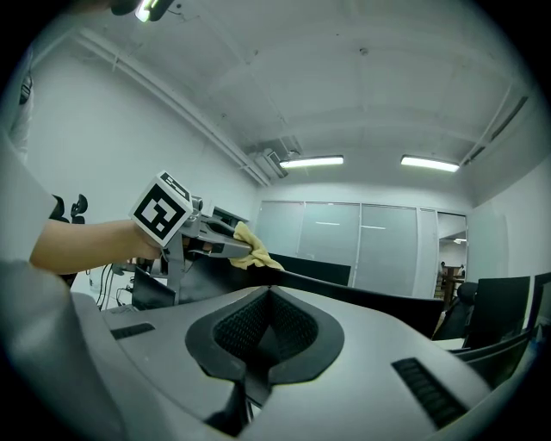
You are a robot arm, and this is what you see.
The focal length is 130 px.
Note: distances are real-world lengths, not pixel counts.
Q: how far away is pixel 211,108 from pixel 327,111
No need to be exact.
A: Approximately 2.2m
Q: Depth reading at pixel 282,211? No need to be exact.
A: Approximately 3.1m
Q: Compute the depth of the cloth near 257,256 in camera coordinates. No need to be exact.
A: Approximately 0.2m
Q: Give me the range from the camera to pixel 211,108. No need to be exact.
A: Approximately 1.9m
